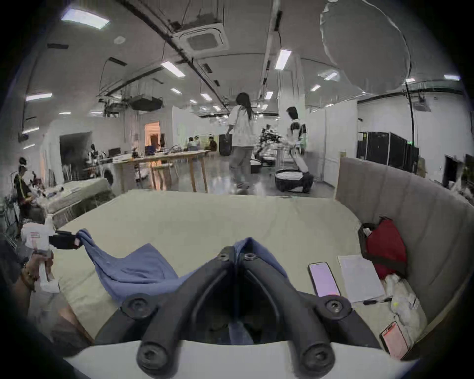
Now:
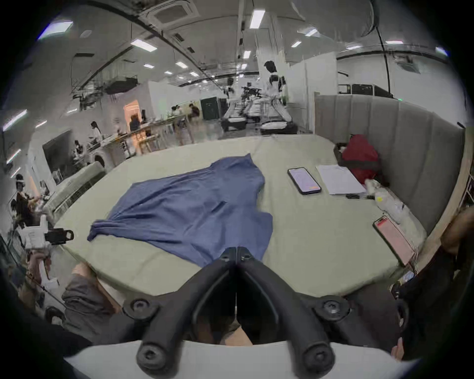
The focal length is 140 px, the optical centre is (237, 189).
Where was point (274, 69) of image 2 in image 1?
[296, 116]
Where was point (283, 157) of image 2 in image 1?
[304, 239]
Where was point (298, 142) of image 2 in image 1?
[319, 212]
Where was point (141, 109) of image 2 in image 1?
[161, 133]
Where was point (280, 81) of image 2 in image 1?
[300, 129]
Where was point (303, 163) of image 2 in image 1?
[325, 251]
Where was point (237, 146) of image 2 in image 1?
[253, 211]
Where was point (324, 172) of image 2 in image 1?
[345, 267]
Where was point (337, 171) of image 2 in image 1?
[360, 266]
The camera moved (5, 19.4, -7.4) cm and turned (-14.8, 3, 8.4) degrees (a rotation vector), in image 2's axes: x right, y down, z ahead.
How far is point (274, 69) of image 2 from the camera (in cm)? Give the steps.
Match in image 1: (296, 116)
Lens distortion: too large to triangulate
Estimated depth ≈ 182.9 cm
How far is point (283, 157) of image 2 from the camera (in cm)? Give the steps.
Match in image 1: (304, 239)
Lens distortion: too large to triangulate
Estimated depth ≈ 67.1 cm
